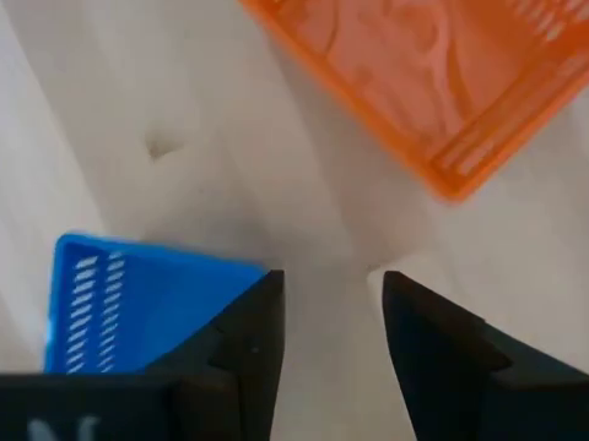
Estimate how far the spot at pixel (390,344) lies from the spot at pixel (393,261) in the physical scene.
About 137 mm
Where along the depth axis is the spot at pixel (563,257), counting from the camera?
About 218 mm
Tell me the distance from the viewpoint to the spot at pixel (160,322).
About 250 mm
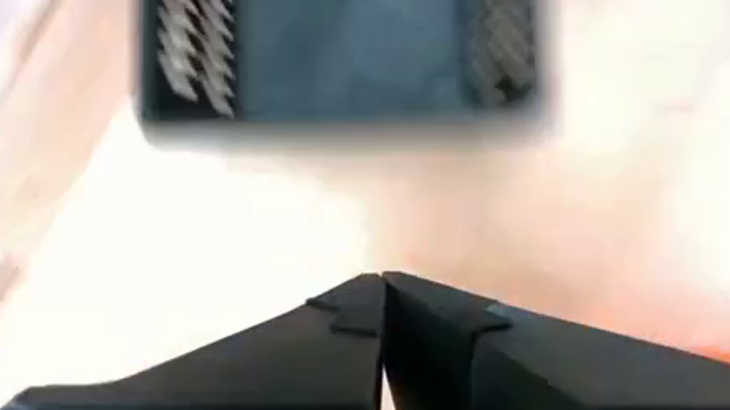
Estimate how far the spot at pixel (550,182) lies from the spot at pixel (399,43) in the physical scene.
About 76 mm
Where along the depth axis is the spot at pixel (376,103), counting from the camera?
About 205 mm
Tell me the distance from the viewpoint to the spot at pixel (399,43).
About 206 mm
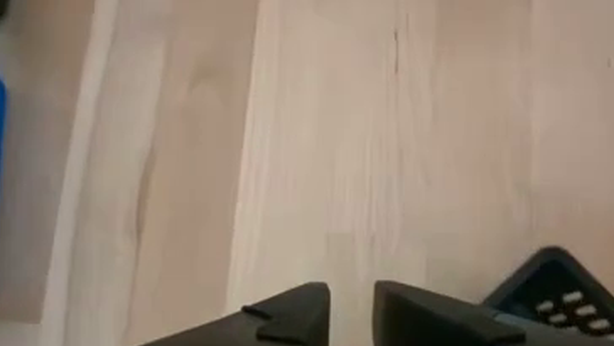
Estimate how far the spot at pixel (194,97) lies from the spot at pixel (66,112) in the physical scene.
About 73 mm
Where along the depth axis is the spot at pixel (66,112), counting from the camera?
About 305 mm
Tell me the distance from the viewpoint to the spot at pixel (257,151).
About 289 mm
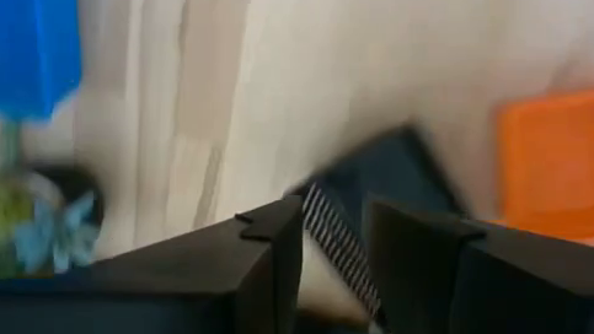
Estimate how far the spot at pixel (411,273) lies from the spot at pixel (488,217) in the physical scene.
About 306 mm
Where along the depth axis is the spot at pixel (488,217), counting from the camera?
About 342 mm
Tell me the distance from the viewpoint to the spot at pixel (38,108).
About 295 mm
